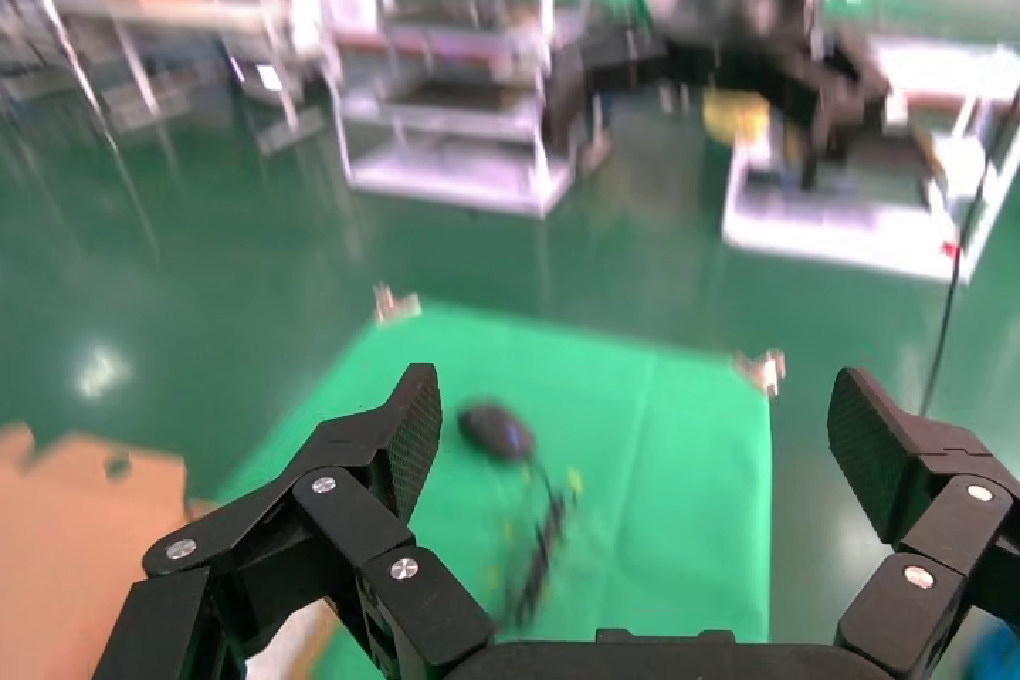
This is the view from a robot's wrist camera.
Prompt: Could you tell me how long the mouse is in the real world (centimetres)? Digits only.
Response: 9

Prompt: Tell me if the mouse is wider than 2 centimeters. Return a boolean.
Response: true

